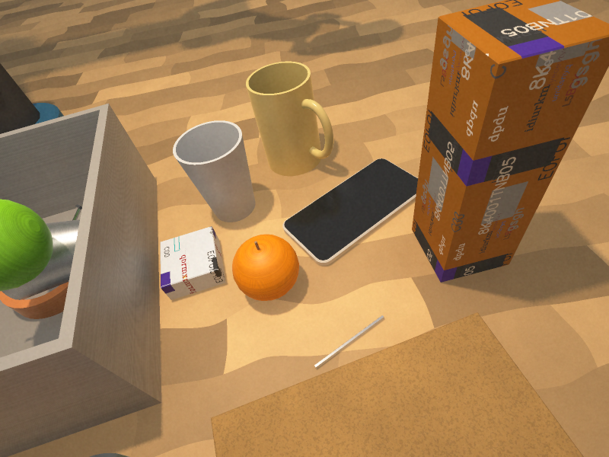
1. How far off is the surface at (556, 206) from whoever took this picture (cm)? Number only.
37.4
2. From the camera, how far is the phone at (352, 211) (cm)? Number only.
40.0
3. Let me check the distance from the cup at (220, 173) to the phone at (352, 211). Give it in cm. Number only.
14.7
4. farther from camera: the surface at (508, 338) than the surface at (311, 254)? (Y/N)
N
